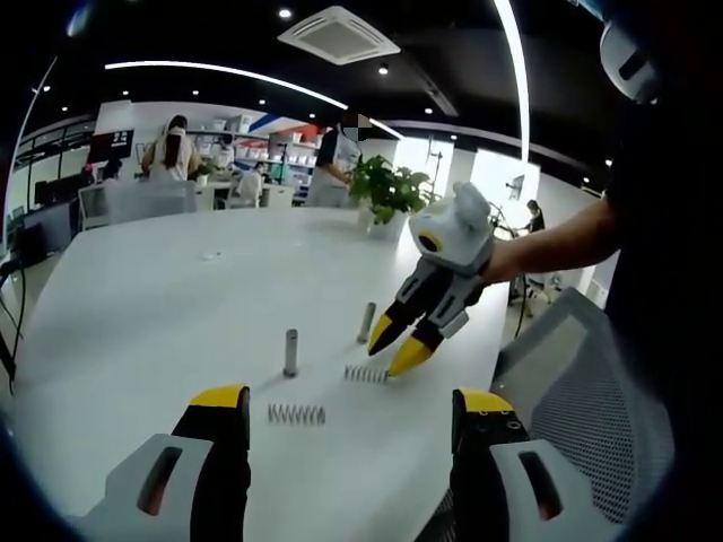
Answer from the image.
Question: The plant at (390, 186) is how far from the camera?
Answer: The camera is 862 mm from the plant at (390, 186).

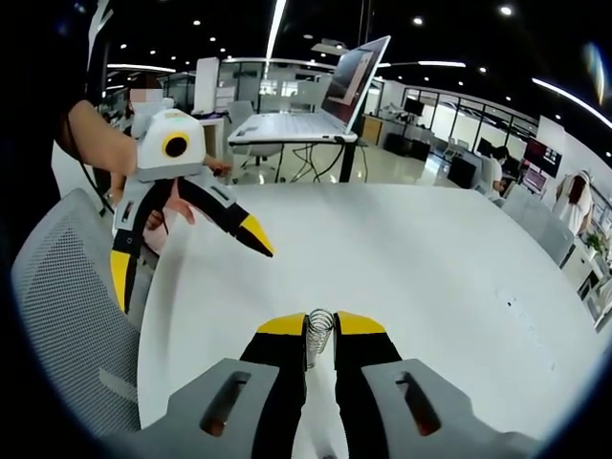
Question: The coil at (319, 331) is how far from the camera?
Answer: The camera is 116 mm from the coil at (319, 331).

